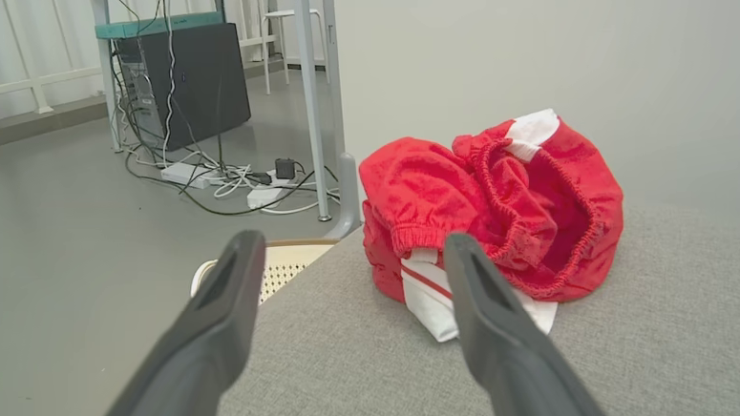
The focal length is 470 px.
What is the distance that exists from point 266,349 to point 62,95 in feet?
9.092

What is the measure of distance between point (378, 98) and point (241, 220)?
648mm

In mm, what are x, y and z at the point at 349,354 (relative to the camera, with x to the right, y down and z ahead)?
(-13, 96, 302)

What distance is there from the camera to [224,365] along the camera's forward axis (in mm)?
80

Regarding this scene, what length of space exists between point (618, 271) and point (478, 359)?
0.315 m

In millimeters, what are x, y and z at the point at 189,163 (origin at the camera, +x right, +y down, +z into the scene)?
(-691, -169, 1791)

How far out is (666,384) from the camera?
0.819ft

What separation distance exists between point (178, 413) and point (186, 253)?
1.307m

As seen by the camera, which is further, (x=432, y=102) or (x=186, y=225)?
(x=186, y=225)

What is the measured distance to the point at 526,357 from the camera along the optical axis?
2.79 inches

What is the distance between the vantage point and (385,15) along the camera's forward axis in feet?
2.842

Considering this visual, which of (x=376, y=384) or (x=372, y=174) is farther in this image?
(x=372, y=174)

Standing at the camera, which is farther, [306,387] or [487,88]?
[487,88]

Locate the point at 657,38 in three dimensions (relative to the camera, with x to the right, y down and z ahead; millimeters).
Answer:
(404, -238, 652)

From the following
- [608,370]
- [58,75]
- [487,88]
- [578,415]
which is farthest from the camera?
[58,75]

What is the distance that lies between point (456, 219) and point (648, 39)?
0.560m

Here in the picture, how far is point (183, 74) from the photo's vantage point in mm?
1898

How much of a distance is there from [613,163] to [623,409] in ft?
1.955

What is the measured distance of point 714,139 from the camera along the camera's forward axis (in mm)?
659

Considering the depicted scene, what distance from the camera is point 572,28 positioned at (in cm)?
70.6

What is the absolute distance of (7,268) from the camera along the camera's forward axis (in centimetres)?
132.0

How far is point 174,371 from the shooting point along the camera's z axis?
0.071m

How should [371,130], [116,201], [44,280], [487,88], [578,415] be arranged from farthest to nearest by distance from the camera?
[116,201], [44,280], [371,130], [487,88], [578,415]
